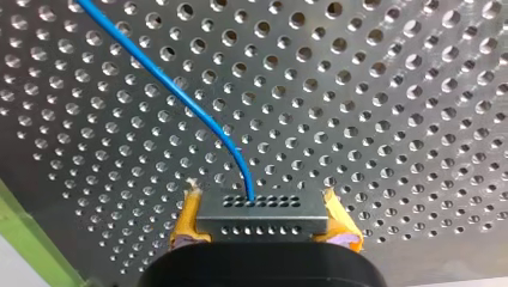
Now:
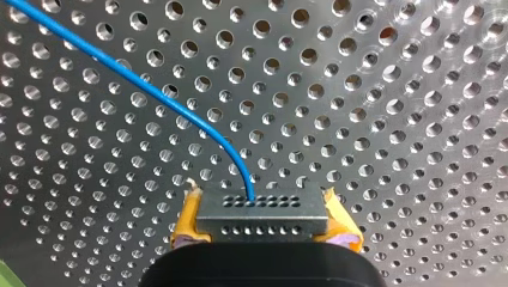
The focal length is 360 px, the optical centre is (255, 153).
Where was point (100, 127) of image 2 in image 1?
[117, 114]
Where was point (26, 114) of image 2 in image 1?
[51, 101]
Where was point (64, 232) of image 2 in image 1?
[81, 208]
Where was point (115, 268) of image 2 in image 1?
[127, 241]
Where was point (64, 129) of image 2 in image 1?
[84, 115]
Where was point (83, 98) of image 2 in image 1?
[102, 88]
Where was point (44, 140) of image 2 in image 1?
[66, 125]
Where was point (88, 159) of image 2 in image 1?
[105, 142]
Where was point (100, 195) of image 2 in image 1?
[115, 175]
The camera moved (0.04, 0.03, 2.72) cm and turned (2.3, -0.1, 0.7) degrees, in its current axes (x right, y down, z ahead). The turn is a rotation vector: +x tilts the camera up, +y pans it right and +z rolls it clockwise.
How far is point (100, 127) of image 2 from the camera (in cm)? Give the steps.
Match in image 1: (117, 114)
Lens distortion: small
With the camera's turn undone = (117, 114) rotated by (-2.3, 0.1, -0.7) degrees = (118, 130)
Disparity in x = 118 - 100 = 18 px
Pixels from centre = 118 - 255 = -137 px
Depth = (focal length × move right - pixels from centre × move ahead) / disparity = (360 × 0.04 - (-137) × 2.72) / 18 = (14.4 - (-372.64)) / 18 = 387.04 / 18 = 21.5 cm
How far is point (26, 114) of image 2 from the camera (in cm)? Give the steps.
Match in image 1: (51, 101)
Lens distortion: small
With the camera's turn undone = (51, 101) rotated by (-2.3, 0.1, -0.7) degrees = (52, 118)
Disparity in x = 52 - 26 = 26 px
Pixels from centre = 52 - 255 = -203 px
Depth = (focal length × move right - pixels from centre × move ahead) / disparity = (360 × 0.04 - (-203) × 2.72) / 26 = (14.4 - (-552.16)) / 26 = 566.56 / 26 = 21.8 cm
